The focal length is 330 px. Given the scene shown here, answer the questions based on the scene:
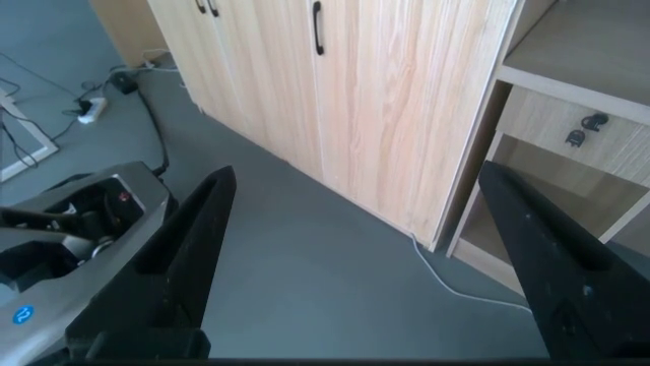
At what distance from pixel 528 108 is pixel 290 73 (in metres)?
0.574

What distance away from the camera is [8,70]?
1693 mm

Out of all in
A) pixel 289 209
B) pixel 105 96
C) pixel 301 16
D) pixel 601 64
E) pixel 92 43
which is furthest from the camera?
pixel 92 43

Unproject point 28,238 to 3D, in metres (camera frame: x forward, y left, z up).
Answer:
(0.799, 0.729, -0.110)

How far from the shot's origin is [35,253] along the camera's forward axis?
839 millimetres

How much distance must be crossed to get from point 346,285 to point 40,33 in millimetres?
2317

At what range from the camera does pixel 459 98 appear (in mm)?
649

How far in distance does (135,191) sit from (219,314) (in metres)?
0.433

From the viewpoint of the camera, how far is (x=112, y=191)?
98.4 cm

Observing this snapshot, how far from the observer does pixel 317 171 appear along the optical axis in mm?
1129

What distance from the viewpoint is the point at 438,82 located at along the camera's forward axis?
0.656m

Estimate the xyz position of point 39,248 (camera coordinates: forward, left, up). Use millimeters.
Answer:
(841, 741, -142)

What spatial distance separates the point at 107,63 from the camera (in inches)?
66.14

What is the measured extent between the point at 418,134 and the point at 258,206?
634 millimetres

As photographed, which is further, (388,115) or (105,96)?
(105,96)

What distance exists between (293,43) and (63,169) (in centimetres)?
107.8

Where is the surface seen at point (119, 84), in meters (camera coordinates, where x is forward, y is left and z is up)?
(1.523, 0.972, 0.501)

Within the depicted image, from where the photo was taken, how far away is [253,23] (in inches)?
34.01

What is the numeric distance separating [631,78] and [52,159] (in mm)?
1761

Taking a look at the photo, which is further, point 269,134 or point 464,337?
point 269,134

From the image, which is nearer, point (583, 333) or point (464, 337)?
point (583, 333)

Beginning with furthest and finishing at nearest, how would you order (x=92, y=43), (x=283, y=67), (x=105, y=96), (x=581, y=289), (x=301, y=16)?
(x=92, y=43)
(x=105, y=96)
(x=283, y=67)
(x=301, y=16)
(x=581, y=289)

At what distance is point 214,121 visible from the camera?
1405mm
